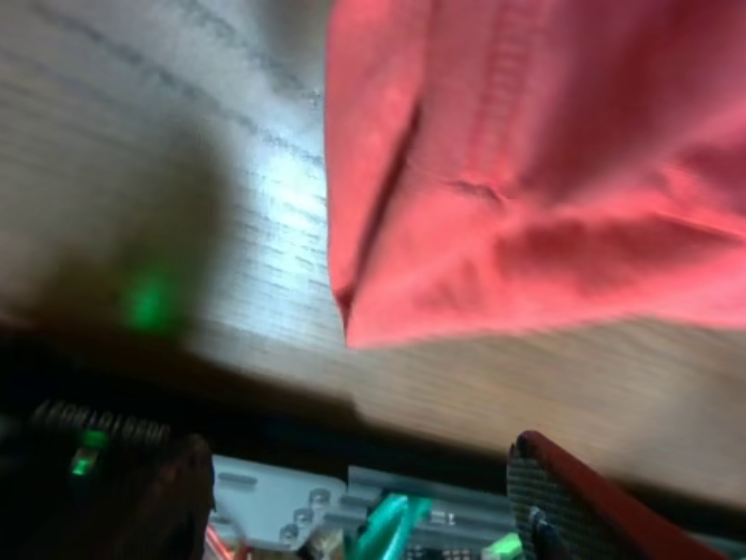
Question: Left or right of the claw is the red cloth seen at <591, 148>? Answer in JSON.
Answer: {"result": "right"}

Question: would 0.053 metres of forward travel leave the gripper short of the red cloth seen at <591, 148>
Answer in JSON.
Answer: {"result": true}

